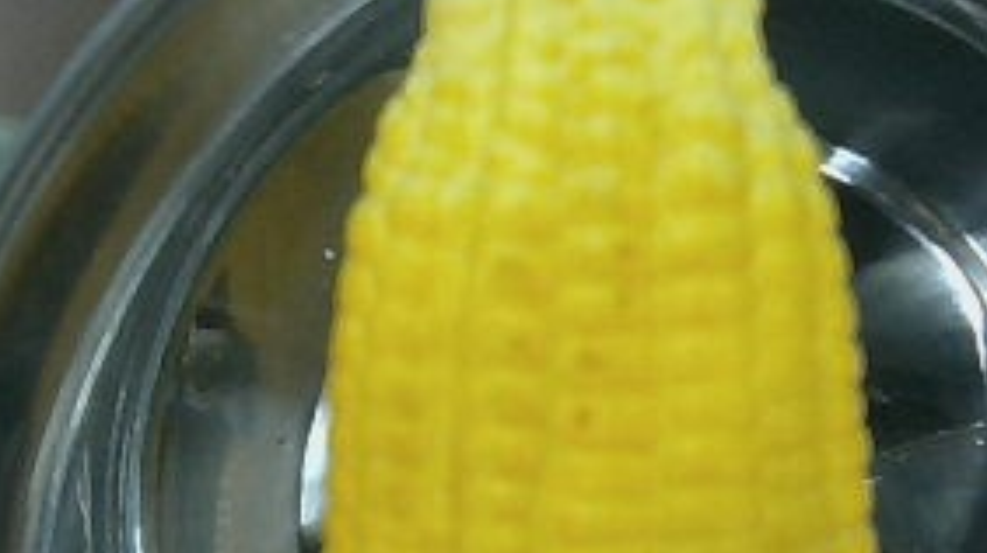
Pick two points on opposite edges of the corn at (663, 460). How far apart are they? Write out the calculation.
True span ≈ 4.3 cm
Opposite edges: (334, 460), (866, 460)
Span in the image = 866 - 334 = 532 px
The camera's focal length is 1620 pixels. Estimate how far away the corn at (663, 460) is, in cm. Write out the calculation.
Depth = focal length * true span / span in the image = 1620 * 4.3 / 532 = 13.1 cm
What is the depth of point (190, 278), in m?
0.217
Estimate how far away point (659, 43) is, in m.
0.122
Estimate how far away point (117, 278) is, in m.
0.187
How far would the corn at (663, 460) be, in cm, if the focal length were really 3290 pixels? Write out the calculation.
Depth = focal length * true span / span in the image = 3290 * 4.3 / 532 = 26.6 cm
